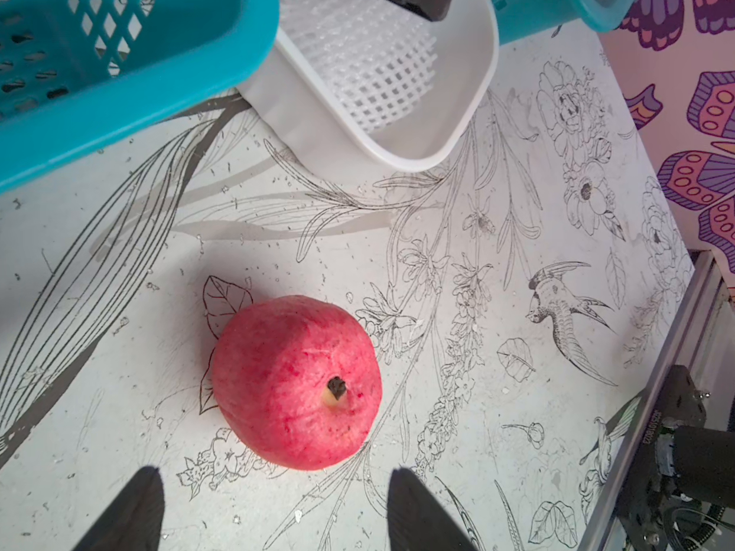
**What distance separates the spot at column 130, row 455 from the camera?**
Approximately 16.5 cm

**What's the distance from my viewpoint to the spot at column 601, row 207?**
Approximately 48.7 cm

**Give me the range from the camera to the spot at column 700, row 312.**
Approximately 60.9 cm

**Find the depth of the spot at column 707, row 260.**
Approximately 64.8 cm

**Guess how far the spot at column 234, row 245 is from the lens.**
Approximately 21.0 cm

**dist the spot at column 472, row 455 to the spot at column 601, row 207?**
Approximately 30.8 cm

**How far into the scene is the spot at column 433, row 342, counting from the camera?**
Approximately 30.0 cm

